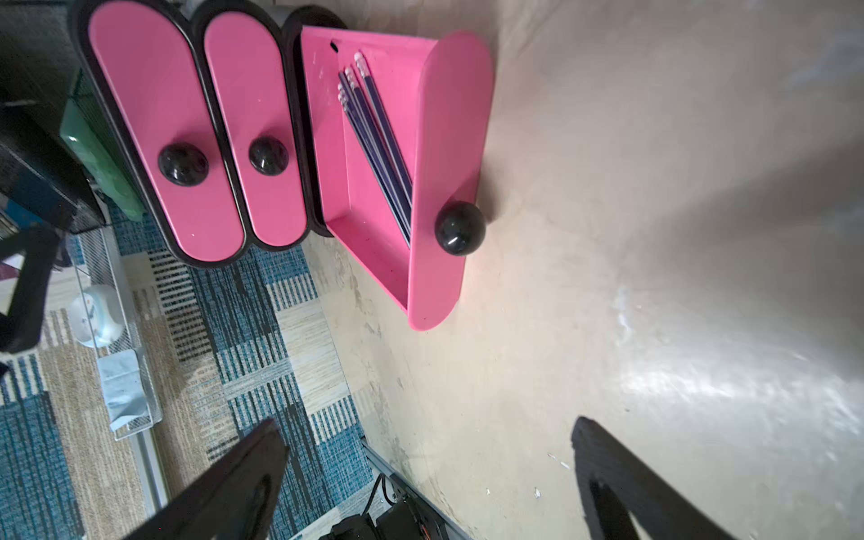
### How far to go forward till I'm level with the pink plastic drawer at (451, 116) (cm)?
approximately 11.2 cm

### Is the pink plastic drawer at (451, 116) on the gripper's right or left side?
right

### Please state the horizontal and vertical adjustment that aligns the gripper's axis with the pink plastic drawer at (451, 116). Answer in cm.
right by 1.1 cm, then up by 8.3 cm

